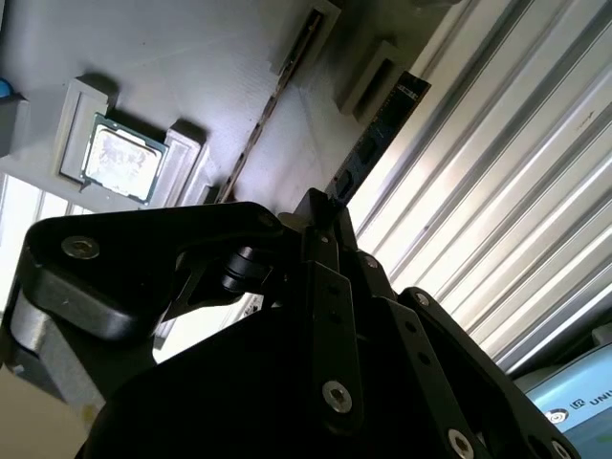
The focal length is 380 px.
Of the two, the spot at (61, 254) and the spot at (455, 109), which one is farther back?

the spot at (455, 109)

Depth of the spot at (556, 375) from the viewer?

~10.3 inches

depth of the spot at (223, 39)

~7.0 inches

